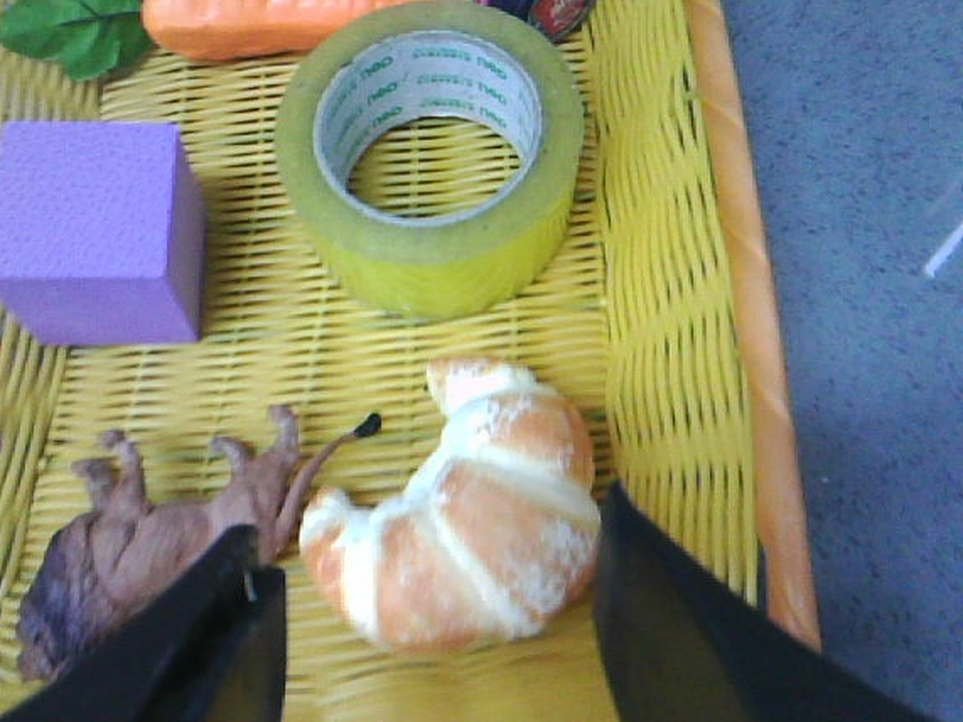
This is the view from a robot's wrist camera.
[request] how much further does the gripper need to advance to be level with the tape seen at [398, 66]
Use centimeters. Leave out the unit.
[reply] 24.3
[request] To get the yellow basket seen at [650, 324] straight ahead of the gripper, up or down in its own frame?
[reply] down
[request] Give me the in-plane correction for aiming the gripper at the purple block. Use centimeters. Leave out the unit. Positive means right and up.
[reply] (-11.2, 1.5)
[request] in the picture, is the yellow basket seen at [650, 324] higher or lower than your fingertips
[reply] higher
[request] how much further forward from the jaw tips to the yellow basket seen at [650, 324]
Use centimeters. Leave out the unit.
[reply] 17.7
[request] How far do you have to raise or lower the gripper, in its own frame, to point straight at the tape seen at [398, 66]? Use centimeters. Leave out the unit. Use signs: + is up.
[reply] 6.1
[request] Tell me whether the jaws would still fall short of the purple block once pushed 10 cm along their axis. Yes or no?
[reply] yes
